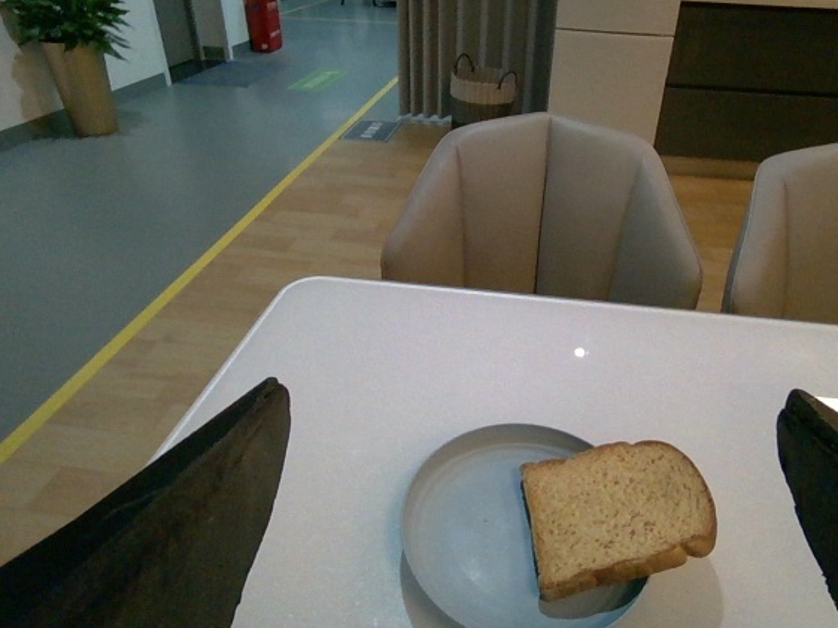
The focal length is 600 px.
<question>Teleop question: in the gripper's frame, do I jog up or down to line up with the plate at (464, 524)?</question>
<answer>down</answer>
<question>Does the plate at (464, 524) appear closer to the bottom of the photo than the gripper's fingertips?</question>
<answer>yes</answer>
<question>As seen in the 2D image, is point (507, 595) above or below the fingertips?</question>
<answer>below</answer>
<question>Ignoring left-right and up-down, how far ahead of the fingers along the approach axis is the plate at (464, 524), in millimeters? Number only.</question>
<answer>238</answer>
